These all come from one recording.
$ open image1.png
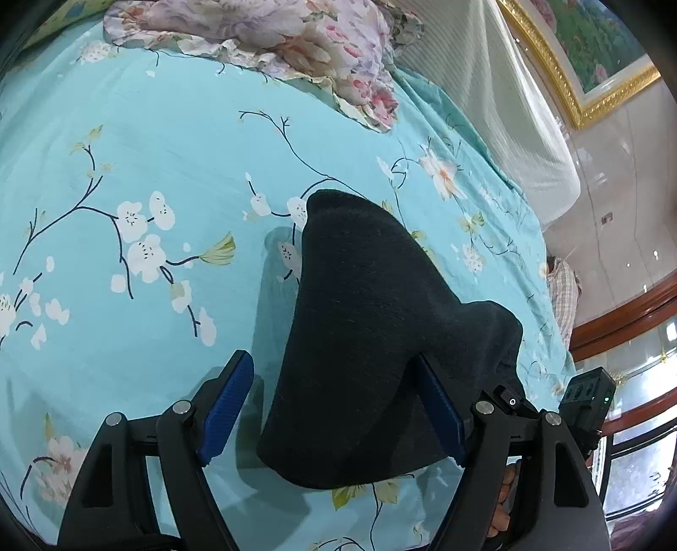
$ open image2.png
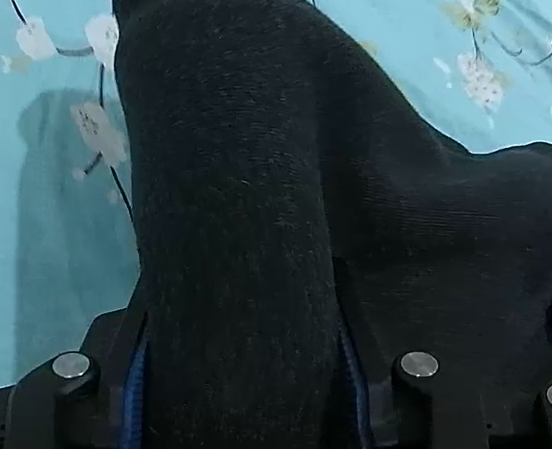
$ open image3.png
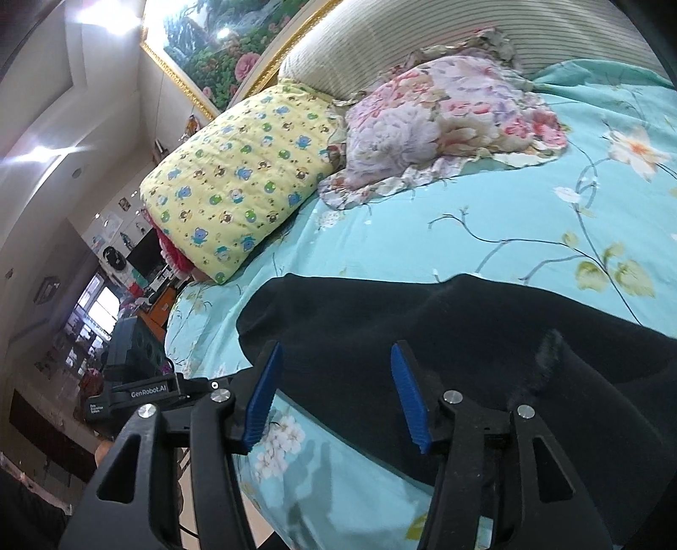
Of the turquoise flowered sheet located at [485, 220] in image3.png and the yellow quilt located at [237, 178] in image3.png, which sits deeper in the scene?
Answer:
the yellow quilt
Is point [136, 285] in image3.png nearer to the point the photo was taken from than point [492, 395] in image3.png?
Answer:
no
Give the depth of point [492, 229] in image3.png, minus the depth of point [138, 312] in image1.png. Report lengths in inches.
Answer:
5.2 inches
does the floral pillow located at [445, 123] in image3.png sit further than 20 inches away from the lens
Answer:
no
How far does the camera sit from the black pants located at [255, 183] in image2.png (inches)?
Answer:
3.8 inches
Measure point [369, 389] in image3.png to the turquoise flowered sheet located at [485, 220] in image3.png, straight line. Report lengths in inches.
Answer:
8.5 inches
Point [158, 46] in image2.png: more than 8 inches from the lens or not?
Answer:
no
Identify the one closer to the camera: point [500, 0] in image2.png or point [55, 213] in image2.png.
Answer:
point [55, 213] in image2.png
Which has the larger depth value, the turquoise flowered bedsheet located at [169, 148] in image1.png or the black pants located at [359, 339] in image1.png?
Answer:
the turquoise flowered bedsheet
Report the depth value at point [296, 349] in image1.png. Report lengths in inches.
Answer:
4.7 inches
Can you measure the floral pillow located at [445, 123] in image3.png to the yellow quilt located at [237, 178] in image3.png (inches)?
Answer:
16.5 inches
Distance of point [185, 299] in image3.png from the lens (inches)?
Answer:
19.7 inches
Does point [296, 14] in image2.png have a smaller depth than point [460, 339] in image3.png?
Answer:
yes
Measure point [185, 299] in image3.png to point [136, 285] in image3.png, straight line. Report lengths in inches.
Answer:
88.7 inches
